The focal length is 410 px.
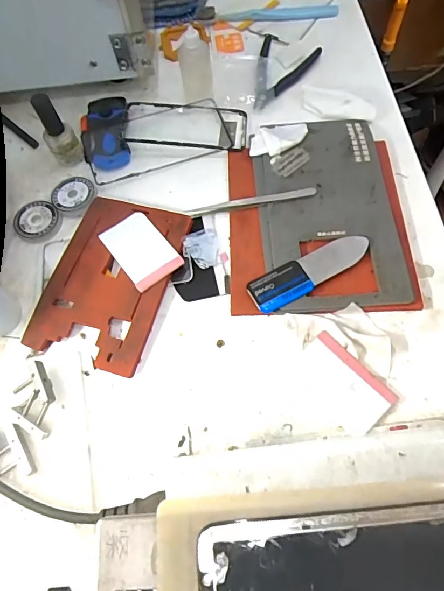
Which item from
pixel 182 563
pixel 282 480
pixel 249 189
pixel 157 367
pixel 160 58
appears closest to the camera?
pixel 182 563

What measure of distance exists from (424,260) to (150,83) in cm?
37.9

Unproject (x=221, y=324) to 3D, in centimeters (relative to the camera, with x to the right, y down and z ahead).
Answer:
(-0.1, 2.7, 37.6)

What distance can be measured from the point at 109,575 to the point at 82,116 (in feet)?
1.548

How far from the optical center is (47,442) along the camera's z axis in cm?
33.3

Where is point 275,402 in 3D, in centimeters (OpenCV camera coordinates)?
(4.4, 9.0, 34.5)

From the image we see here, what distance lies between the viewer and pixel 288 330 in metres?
0.365

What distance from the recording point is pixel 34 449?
0.330m

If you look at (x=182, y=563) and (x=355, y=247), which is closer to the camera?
(x=182, y=563)

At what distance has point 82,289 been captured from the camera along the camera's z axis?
384 mm

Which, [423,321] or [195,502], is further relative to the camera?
[423,321]

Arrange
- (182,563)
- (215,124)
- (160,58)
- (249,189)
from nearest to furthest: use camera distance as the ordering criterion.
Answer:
(182,563)
(249,189)
(215,124)
(160,58)

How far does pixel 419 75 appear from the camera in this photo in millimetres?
811

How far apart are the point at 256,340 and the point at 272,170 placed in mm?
184

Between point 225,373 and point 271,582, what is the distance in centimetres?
20.0

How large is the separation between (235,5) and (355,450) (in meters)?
0.624

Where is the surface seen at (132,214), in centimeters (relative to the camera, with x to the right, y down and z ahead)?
(-9.0, -8.2, 41.6)

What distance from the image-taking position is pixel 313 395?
1.129ft

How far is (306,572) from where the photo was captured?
6.51 inches

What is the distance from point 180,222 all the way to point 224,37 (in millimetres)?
294

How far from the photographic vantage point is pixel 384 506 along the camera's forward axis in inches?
6.86

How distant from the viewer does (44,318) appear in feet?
1.247

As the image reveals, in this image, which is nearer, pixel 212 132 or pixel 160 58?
pixel 212 132
